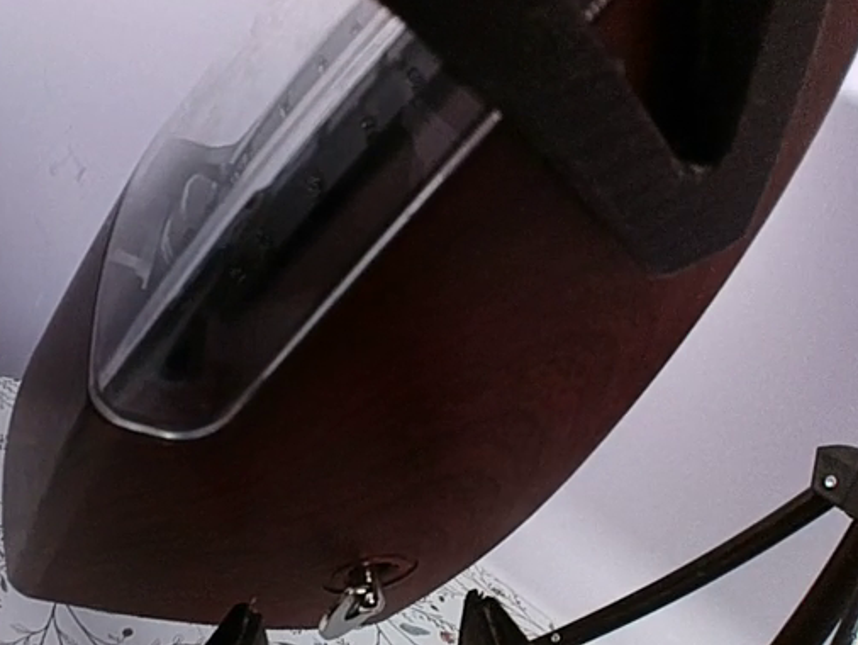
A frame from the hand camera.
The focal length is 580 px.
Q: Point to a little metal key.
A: <355, 603>
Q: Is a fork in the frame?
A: no
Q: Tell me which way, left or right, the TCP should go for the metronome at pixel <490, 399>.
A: right
